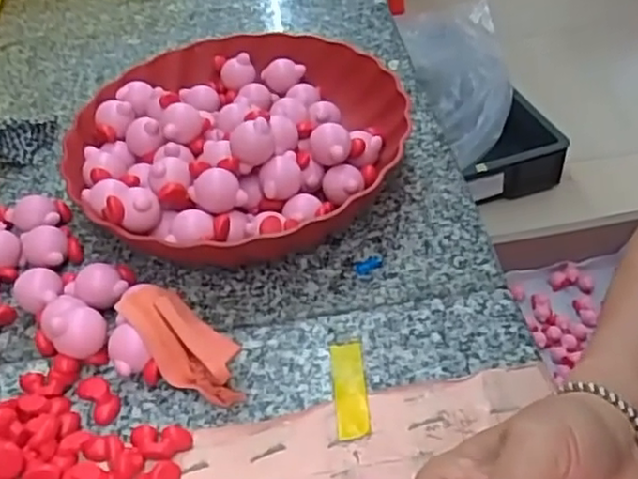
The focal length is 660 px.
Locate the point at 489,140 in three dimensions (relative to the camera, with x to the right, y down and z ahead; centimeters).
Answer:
(39.0, -22.7, 151.3)

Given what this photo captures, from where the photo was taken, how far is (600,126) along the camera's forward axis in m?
1.85

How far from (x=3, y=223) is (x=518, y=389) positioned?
0.37 m

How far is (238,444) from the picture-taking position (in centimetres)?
33.9

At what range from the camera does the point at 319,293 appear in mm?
422

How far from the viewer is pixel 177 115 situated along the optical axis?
1.552 ft

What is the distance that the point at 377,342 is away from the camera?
15.04 inches

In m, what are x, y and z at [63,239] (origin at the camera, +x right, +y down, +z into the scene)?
(-0.175, 0.000, 0.452)

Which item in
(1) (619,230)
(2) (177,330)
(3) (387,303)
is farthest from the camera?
(1) (619,230)

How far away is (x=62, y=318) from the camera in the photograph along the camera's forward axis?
364 millimetres

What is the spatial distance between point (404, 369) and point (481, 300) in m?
0.07

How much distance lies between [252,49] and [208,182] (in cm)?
18.2

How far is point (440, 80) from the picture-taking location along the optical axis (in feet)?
5.33

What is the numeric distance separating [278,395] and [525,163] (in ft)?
4.17

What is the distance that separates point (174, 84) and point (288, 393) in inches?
12.22

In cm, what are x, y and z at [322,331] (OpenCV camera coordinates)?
(0.2, 5.4, 39.2)

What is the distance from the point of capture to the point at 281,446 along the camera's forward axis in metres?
0.34

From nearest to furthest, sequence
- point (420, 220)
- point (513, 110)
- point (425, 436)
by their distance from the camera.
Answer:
point (425, 436), point (420, 220), point (513, 110)

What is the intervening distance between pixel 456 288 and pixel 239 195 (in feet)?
0.50

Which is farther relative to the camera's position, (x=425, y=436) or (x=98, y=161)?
(x=98, y=161)

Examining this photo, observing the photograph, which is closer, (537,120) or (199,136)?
(199,136)

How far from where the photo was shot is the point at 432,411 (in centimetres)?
34.4
